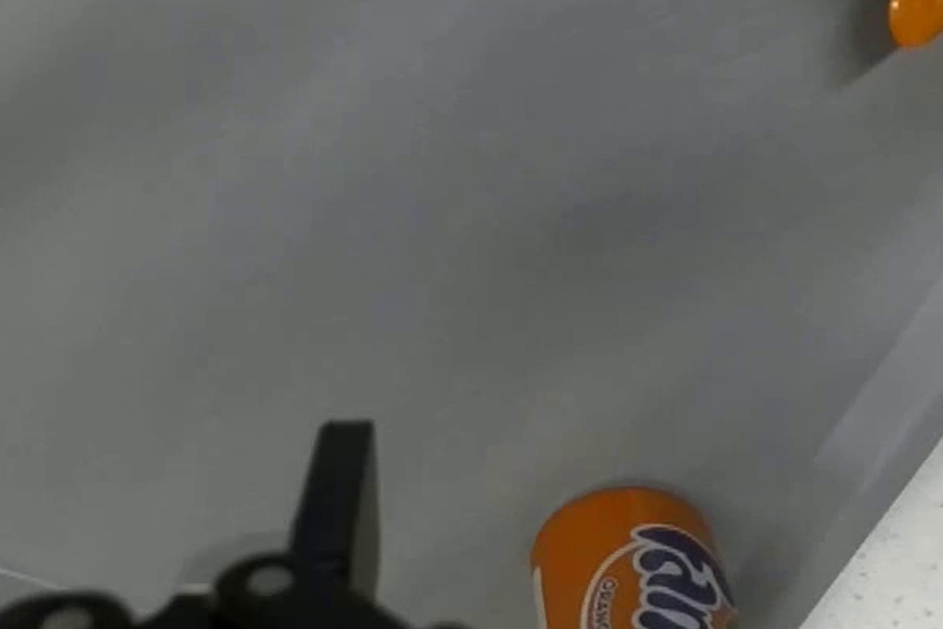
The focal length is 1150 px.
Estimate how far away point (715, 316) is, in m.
0.321
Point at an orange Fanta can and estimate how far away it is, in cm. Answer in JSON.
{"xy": [639, 621], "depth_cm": 29.4}
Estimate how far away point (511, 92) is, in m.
0.287
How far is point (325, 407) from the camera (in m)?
0.332
